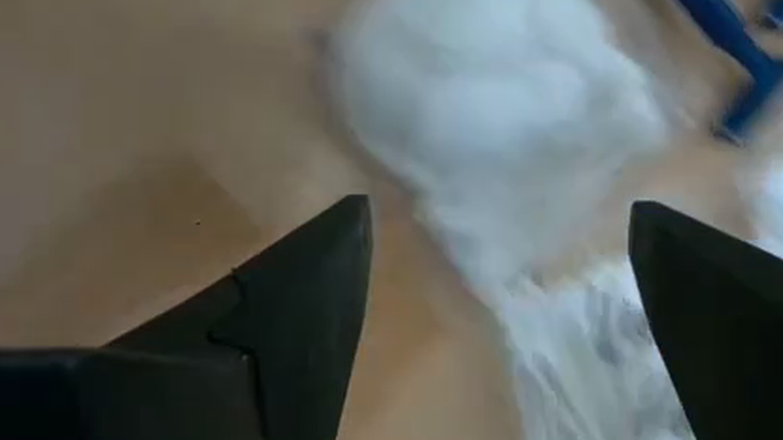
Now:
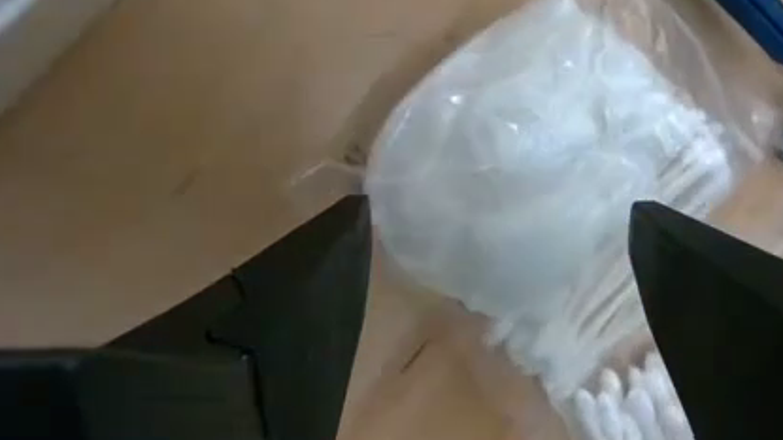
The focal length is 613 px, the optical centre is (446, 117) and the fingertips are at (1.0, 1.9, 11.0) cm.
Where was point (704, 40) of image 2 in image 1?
[648, 11]
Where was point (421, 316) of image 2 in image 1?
[357, 170]
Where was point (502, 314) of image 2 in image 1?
[435, 188]
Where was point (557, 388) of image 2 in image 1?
[481, 276]
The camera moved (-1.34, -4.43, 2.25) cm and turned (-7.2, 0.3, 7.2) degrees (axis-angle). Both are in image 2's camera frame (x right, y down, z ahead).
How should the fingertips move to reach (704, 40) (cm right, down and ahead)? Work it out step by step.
Match in image 1: (648, 11)
Lens distortion: small
With the camera's turn undone = (648, 11) rotated by (7.2, -0.3, -7.2) degrees = (631, -96)
Disparity in y = -96 - 40 = -136 px
Pixels from centre = -96 - 117 = -213 px
Depth = (focal length * move down - pixels from centre * move ahead) / disparity = (613 * (-4.43) - (-213) * 2.25) / (-136) = (-2715.59 - (-479.25)) / (-136) = -2236.34 / (-136) = 16.4 cm
Right of the camera = (x - centre x) * depth / focal length = (704 - 446) * 16.4 / 613 = 6.9 cm
Down from the camera = (y - centre y) * depth / focal length = (40 - 117) * 16.4 / 613 = -2.1 cm
Offset = (right, down, depth) - fingertips = (6.9, -2.1, 16.4) - (1.0, 1.9, 11.0) = (5.9, -4.0, 5.4) cm
Between the fingers? no
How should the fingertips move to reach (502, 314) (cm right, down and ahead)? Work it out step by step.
Match in image 1: (435, 188)
Lens distortion: small
With the camera's turn undone = (435, 188) rotated by (7.2, -0.3, -7.2) degrees = (436, 112)
Disparity in y = 112 - 314 = -202 px
Pixels from centre = 112 - 117 = -5 px
Depth = (focal length * move down - pixels from centre * move ahead) / disparity = (613 * (-4.43) - (-5) * 2.25) / (-202) = (-2715.59 - (-11.25)) / (-202) = -2704.34 / (-202) = 13.4 cm
Right of the camera = (x - centre x) * depth / focal length = (502 - 446) * 13.4 / 613 = 1.2 cm
Down from the camera = (y - centre y) * depth / focal length = (314 - 117) * 13.4 / 613 = 4.3 cm
Offset = (right, down, depth) - fingertips = (1.2, 4.3, 13.4) - (1.0, 1.9, 11.0) = (0.2, 2.4, 2.4) cm
Between the fingers? no
